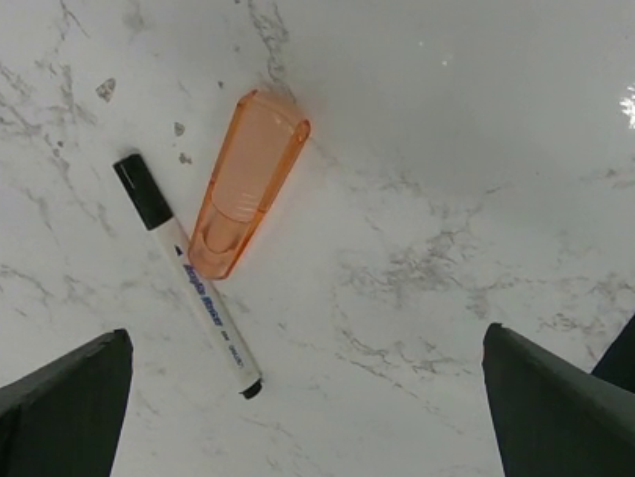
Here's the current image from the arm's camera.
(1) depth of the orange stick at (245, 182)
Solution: approximately 22.8 centimeters
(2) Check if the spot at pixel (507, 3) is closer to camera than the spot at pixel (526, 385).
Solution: nope
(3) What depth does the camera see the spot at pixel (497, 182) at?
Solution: approximately 21.2 centimeters
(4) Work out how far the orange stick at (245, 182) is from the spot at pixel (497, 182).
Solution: approximately 9.0 centimeters
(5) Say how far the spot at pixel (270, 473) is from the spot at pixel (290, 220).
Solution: approximately 15.3 centimeters
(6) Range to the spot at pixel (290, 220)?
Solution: approximately 24.6 centimeters
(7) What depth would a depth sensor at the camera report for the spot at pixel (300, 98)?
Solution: approximately 22.1 centimeters
